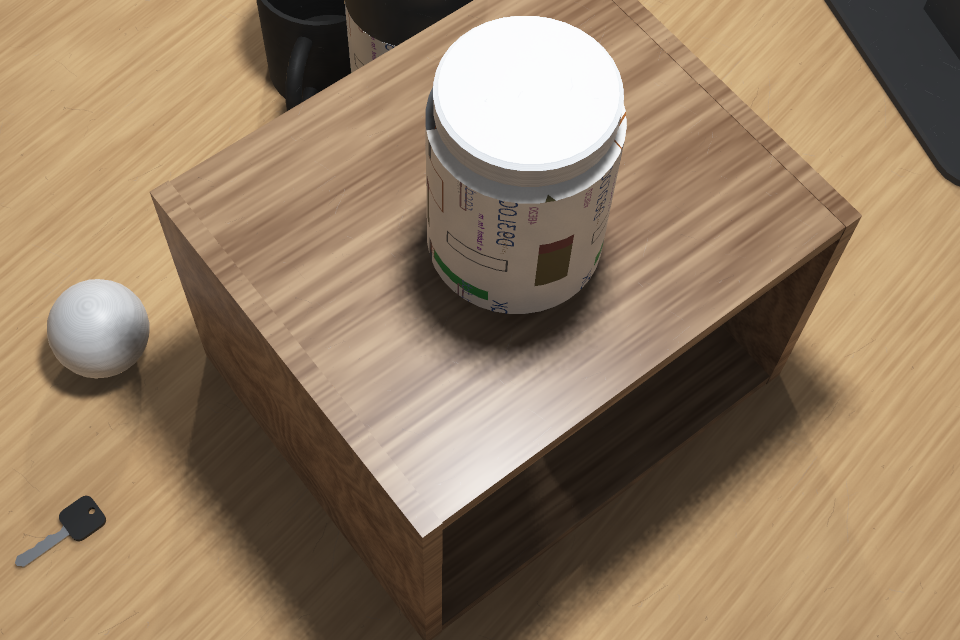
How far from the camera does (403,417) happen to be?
607 millimetres

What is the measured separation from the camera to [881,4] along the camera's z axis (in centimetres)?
93.8

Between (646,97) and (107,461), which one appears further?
(107,461)

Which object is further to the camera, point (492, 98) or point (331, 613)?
point (331, 613)

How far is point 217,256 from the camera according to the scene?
64.1cm

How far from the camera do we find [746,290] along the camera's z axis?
640mm

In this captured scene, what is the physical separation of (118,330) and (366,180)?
0.639ft

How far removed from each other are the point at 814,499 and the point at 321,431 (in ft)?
1.003

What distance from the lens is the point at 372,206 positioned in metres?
0.656

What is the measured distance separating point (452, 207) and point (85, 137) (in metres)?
0.404

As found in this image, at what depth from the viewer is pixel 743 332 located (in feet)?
2.639

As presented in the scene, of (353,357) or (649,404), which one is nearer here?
(353,357)

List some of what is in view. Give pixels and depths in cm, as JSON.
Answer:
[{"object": "ball", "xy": [98, 328], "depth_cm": 76.3}, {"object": "jar", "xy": [521, 162], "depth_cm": 52.6}]

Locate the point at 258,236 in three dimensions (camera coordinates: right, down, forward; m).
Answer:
(-0.104, -0.039, 0.647)

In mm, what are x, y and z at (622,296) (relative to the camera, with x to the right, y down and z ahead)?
(66, -11, 637)

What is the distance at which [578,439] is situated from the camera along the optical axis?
787mm

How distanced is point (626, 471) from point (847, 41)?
1.170 feet

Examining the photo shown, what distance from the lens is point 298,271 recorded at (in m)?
0.639
